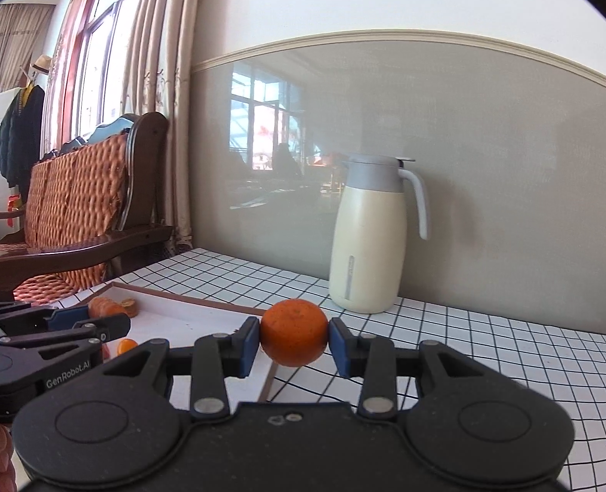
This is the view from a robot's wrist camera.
Prompt: What's the camera's distance to the spot at pixel [87, 179]? Tell me briefly.
Response: Maybe 787 mm.

Prompt: Say the depth of the spot at pixel [240, 87]. Tell me briefly.
Response: 681 mm or so.

Prompt: Where along the depth axis is the spot at pixel [111, 250], counting from the camera? Tell me briefly.
Response: Close to 602 mm.

Prompt: Say the depth of the spot at pixel [318, 319]. Answer in a sentence.
Response: The spot at pixel [318, 319] sits about 132 mm away.

Prompt: Need to know the nearer one: the spot at pixel [181, 340] or the spot at pixel [149, 468]. Answer in a sentence.
Response: The spot at pixel [149, 468] is in front.

